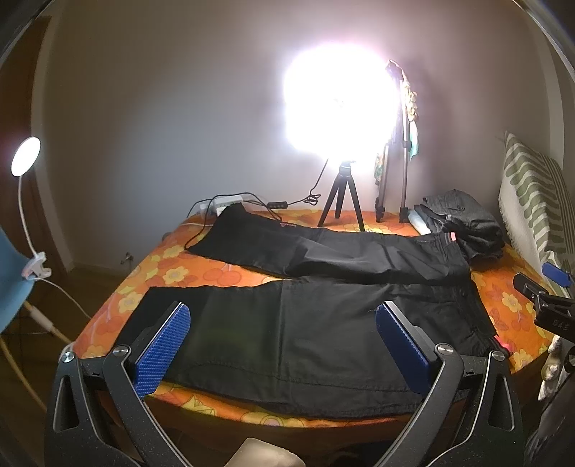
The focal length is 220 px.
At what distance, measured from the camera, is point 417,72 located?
472 millimetres

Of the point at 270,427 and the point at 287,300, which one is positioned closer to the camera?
the point at 270,427

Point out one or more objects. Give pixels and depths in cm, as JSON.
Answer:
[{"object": "small tripod", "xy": [341, 201], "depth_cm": 62.4}, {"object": "bed", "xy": [179, 273], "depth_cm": 46.0}, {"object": "white glare", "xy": [337, 104], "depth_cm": 52.5}]

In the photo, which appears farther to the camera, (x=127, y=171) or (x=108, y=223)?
(x=108, y=223)

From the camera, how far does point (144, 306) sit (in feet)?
1.16

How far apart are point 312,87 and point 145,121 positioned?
0.62 meters

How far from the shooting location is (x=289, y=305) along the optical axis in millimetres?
349

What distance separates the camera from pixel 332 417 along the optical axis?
0.18 metres

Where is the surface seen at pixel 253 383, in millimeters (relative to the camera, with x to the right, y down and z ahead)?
(-38, 179, 229)

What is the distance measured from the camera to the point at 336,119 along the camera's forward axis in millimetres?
544

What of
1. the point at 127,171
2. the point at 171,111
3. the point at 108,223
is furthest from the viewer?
the point at 108,223

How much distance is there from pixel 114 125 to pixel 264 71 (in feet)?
2.22

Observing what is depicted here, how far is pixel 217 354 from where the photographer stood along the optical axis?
0.879 feet

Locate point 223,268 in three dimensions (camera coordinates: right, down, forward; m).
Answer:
(-0.132, 0.066, 0.466)

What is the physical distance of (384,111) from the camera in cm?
50.9

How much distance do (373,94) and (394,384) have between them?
0.69 m

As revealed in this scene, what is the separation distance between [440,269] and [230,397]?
43.2 cm

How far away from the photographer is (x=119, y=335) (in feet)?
0.93
